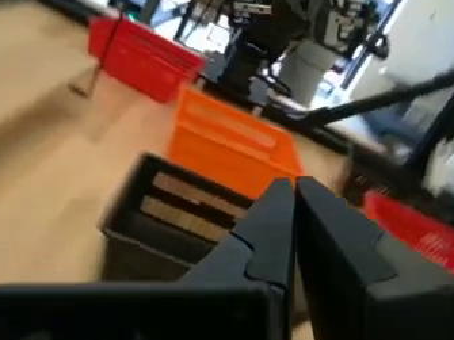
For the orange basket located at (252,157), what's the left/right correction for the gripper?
Left: 0.011 m.
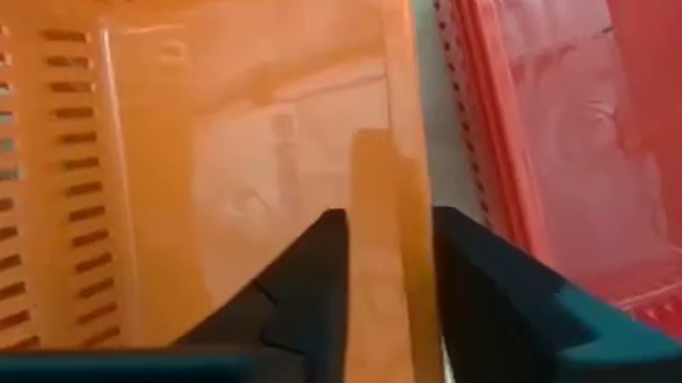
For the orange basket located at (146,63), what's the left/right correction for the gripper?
Left: 0.063 m.
